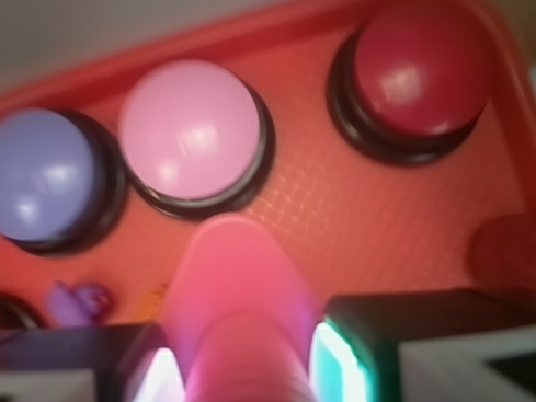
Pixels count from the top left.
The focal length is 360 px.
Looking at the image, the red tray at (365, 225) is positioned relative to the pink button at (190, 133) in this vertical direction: down.
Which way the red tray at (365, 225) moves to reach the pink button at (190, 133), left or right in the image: left.
